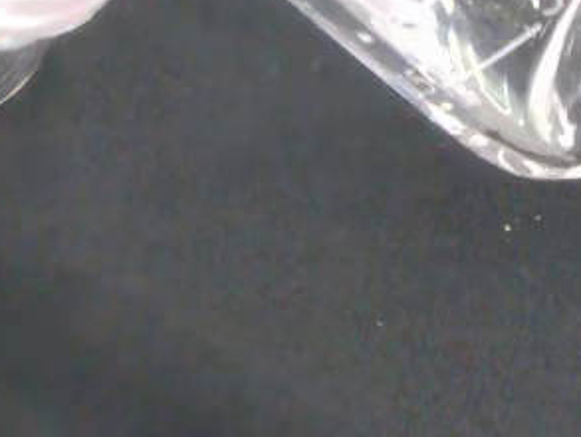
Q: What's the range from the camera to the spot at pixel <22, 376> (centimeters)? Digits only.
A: 22.1
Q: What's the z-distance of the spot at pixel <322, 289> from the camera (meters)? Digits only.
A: 0.240
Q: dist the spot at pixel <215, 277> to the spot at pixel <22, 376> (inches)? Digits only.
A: 1.7
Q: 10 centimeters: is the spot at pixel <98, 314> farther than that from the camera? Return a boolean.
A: true
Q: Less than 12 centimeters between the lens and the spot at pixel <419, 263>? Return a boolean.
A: false
